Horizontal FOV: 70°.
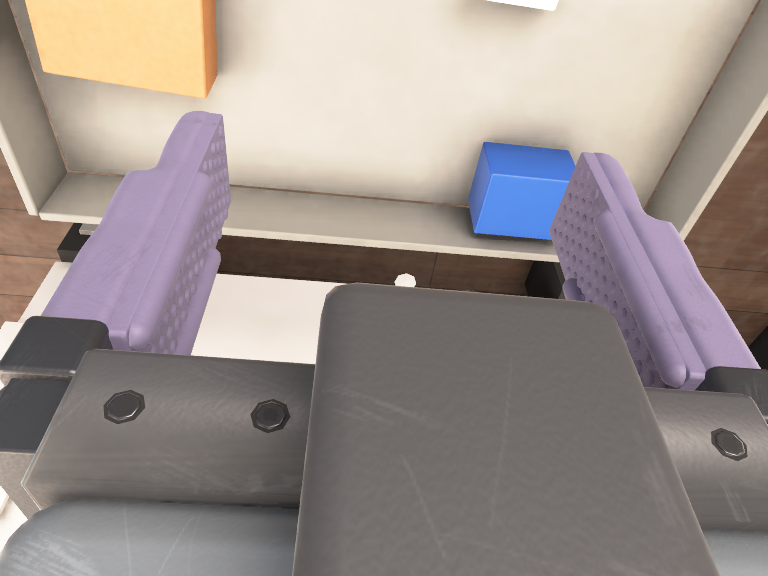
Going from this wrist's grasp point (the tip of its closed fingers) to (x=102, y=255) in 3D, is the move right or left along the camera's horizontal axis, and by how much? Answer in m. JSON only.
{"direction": "left", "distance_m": 0.055}

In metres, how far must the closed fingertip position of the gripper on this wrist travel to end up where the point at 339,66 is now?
0.30

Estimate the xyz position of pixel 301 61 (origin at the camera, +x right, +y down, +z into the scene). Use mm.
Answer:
(-62, -170, 414)

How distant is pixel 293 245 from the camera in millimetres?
1283

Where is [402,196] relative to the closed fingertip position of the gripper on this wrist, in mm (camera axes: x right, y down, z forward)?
(12, -52, 346)

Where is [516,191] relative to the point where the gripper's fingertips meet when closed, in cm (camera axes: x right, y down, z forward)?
(10.1, -4.5, 28.2)

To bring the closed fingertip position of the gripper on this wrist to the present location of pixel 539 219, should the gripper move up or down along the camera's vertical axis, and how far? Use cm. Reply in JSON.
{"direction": "up", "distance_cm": 2.6}

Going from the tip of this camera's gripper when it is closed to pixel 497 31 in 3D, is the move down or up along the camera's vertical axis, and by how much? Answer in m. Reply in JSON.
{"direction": "up", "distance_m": 0.155}

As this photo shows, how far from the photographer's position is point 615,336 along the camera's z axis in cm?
5.6

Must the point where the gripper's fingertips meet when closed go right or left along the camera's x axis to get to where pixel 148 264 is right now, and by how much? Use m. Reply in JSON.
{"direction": "left", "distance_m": 0.047}

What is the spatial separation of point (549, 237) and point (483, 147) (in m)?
0.10

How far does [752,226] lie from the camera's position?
4.093 feet

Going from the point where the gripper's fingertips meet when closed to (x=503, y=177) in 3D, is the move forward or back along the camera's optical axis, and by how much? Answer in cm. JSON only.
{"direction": "forward", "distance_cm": 27.3}

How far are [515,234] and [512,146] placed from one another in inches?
2.89

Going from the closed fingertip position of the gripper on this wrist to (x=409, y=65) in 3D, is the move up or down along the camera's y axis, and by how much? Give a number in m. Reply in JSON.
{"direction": "up", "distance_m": 0.137}

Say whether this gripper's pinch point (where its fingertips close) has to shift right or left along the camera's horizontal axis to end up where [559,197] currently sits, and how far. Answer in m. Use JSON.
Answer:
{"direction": "right", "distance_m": 0.136}

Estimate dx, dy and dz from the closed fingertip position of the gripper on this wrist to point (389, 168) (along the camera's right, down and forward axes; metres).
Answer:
(0.000, -0.073, 0.325)

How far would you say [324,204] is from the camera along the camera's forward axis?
488 millimetres

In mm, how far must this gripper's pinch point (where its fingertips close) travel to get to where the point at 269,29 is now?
301

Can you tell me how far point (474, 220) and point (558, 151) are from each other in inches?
3.56
